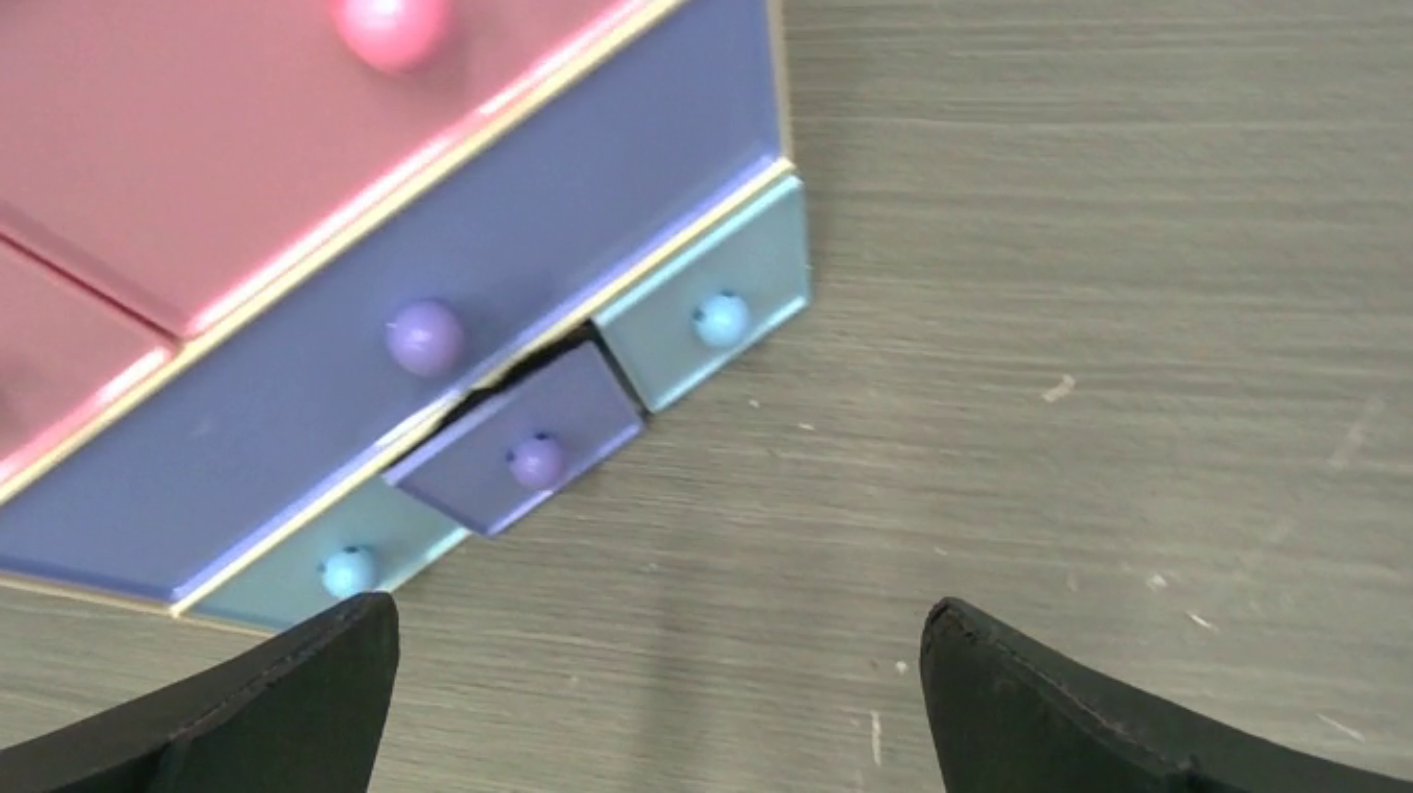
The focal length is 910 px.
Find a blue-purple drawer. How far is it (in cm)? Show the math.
Position in the image: (529, 230)
Endpoints: (58, 581), (771, 58)
Size in pixels = sqrt((771 - 58)**2 + (581 - 58)**2) = 884 px
Real size ~ 22.0 cm
Depth = focal length * real size / size in pixels = 910 * 22.0 / 884 = 22.6 cm
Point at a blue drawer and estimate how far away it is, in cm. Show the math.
Position in the image: (714, 299)
Endpoints: (623, 366), (807, 232)
Size in pixels = sqrt((807 - 623)**2 + (366 - 232)**2) = 228 px
Real size ~ 7.5 cm
Depth = focal length * real size / size in pixels = 910 * 7.5 / 228 = 29.9 cm
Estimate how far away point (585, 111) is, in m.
0.202
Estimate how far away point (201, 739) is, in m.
0.088
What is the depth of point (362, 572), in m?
0.303
